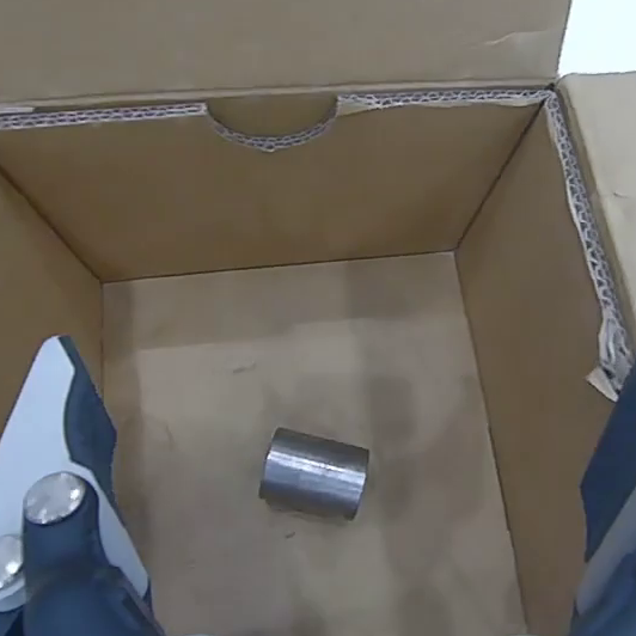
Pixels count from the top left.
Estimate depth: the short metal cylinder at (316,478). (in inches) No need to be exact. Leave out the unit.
11
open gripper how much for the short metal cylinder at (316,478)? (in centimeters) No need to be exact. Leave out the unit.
5
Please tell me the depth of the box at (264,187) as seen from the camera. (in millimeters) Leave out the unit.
267
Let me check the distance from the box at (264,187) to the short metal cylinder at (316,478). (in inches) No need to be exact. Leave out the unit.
6
